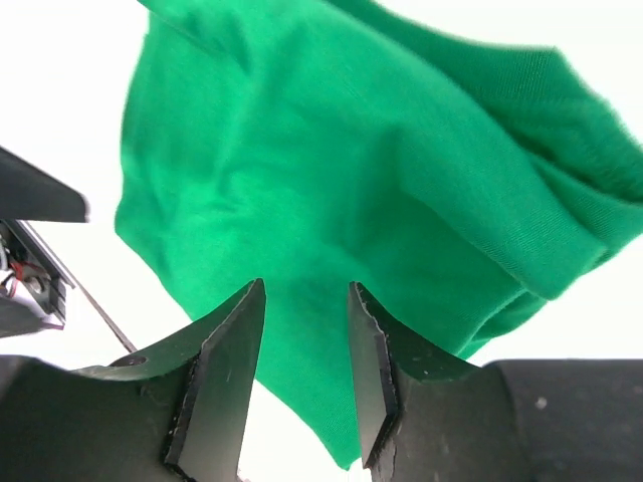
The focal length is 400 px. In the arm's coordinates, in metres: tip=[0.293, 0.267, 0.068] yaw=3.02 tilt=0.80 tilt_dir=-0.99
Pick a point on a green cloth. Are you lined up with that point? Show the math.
Green cloth: at (317, 145)
Going straight down, the gripper lands at: (344, 267)
Gap right in the image ≈ -0.012 m
Gap up in the image ≈ 0.052 m
Image right, in the arm's axes = (cos(yaw), sin(yaw)) = (cos(3.02), sin(3.02)) = (-0.993, 0.121)
Image up, in the arm's axes = (-sin(yaw), cos(yaw)) = (-0.121, -0.993)
Move = gap right · image right + gap up · image up = -0.012 · (-0.993, 0.121) + 0.052 · (-0.121, -0.993) = (0.006, -0.053) m
Target = tip + move = (0.293, 0.267) + (0.006, -0.053) = (0.299, 0.214) m
Distance to move = √(0.006² + (-0.053)²) = 0.053 m
Lined up (within 0.02 m)? 0.053 ≥ 0.02, so no
